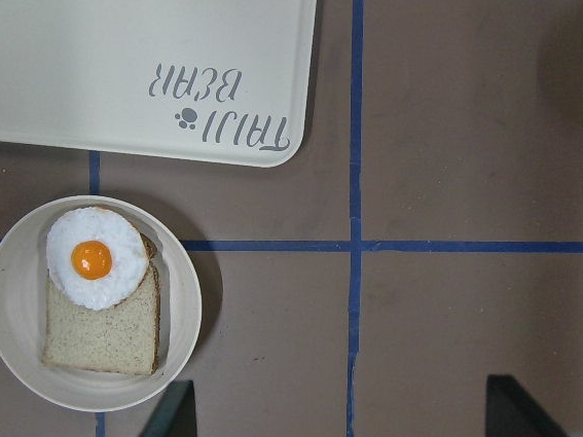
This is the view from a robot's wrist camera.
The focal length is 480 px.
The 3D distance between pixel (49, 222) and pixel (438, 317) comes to 0.368 m.
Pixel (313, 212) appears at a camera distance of 0.444 m.
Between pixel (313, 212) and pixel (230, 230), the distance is 0.079 m.
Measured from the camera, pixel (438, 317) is 0.445 m away.
